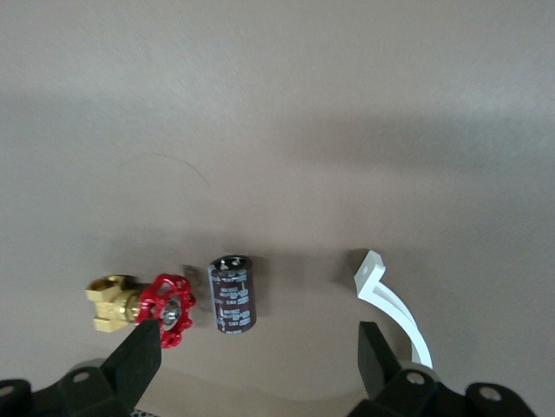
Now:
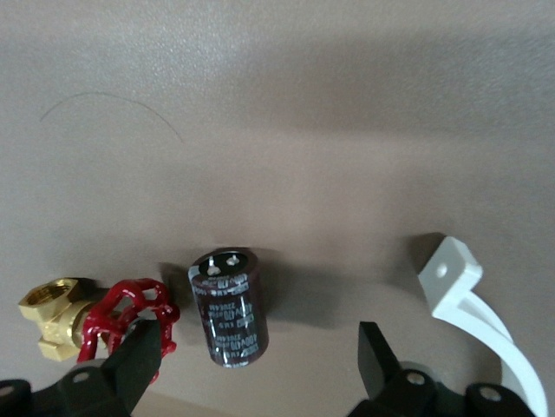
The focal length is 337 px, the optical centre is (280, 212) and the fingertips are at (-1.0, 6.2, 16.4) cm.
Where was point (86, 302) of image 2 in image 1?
[132, 290]
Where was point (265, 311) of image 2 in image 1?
[255, 298]
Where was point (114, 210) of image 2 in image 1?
[158, 228]
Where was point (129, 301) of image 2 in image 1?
[167, 286]
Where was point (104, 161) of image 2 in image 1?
[156, 196]
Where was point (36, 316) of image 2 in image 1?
[99, 297]
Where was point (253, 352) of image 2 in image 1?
[247, 323]
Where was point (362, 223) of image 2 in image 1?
[318, 241]
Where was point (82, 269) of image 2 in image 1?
[128, 269]
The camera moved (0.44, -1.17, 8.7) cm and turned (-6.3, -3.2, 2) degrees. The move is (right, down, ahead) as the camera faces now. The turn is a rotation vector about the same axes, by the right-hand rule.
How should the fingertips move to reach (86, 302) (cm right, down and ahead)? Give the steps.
Same point in image 1: (132, 290)
Lens distortion: small
With the camera's turn undone = (132, 290) rotated by (6.3, 3.2, -2) degrees = (159, 255)
Shift in x = 159 − 86 = 73 px
Pixels from centre = 159 − 280 = -121 px
Depth = (focal length × move right − pixels from centre × move ahead) ÷ shift = (337 × 0.44 − (-121) × 8.7) ÷ 73 = (148.28 − (-1052.7)) ÷ 73 = 1200.98 ÷ 73 = 16.5 cm
Right of the camera = (x − centre x) × depth ÷ focal length = (86 − 280) × 16.5 ÷ 337 = -9.5 cm
Down from the camera = (y − centre y) × depth ÷ focal length = (302 − 212) × 16.5 ÷ 337 = 4.4 cm
From the fingertips = (right, down, depth) − fingertips = (-9.5, 4.4, 16.5) − (-1.0, 6.2, 16.4) = (-8.5, -1.8, 0.1) cm
Between the fingers? no
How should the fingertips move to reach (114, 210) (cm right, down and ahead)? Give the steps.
Same point in image 1: (158, 228)
Lens distortion: small
With the camera's turn undone = (158, 228) rotated by (6.3, 3.2, -2) degrees = (179, 195)
Shift in x = 179 − 114 = 65 px
Pixels from centre = 179 − 280 = -101 px
Depth = (focal length × move right − pixels from centre × move ahead) ÷ shift = (337 × 0.44 − (-101) × 8.7) ÷ 65 = (148.28 − (-878.7)) ÷ 65 = 1026.98 ÷ 65 = 15.8 cm
Right of the camera = (x − centre x) × depth ÷ focal length = (114 − 280) × 15.8 ÷ 337 = -7.8 cm
Down from the camera = (y − centre y) × depth ÷ focal length = (210 − 212) × 15.8 ÷ 337 = -0.1 cm
From the fingertips = (right, down, depth) − fingertips = (-7.8, -0.1, 15.8) − (-1.0, 6.2, 16.4) = (-6.8, -6.3, -0.6) cm
Between the fingers? no
